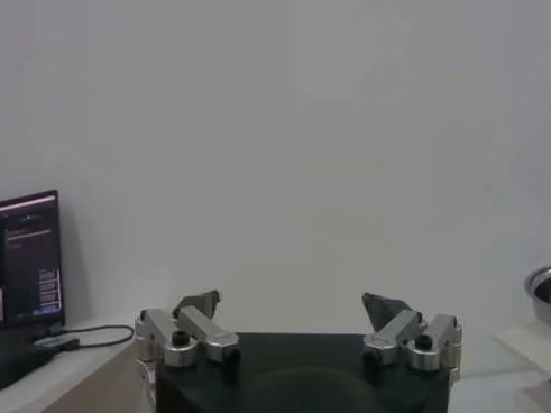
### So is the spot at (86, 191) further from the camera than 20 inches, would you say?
Yes.

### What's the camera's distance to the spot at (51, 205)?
26.9 inches.

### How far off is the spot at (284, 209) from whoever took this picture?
25.4 inches.

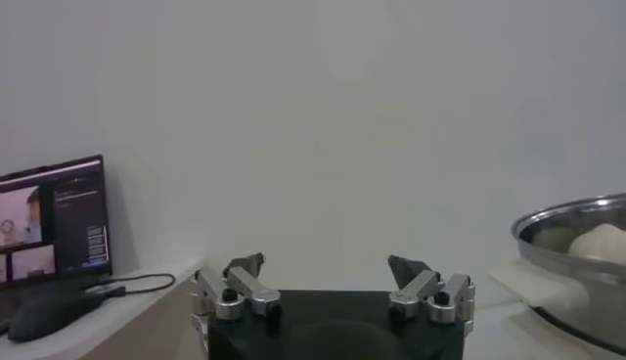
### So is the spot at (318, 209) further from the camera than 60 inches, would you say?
No.

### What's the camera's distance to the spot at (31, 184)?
26.6 inches.

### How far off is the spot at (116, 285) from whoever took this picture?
21.8 inches.

